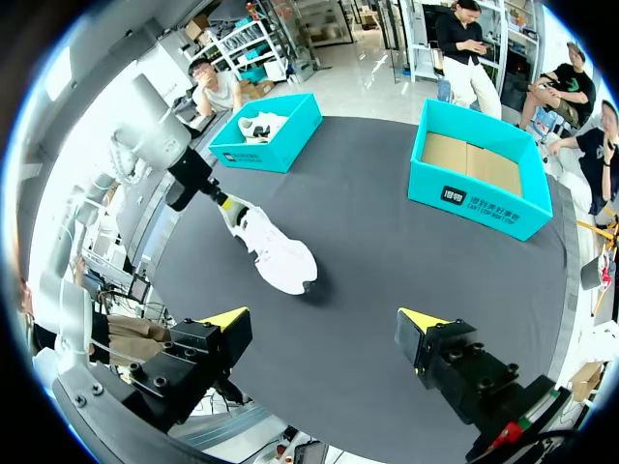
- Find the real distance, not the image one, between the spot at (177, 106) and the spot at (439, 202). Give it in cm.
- about 454.6 centimeters
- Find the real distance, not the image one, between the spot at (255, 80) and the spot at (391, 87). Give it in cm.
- about 254.3 centimeters
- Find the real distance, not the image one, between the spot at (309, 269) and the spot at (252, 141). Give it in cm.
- about 66.1 centimeters
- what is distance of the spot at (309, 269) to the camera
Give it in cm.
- about 40.6 centimeters
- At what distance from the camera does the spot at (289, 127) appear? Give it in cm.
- about 57.9 centimeters
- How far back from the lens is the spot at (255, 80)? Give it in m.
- about 2.832 meters
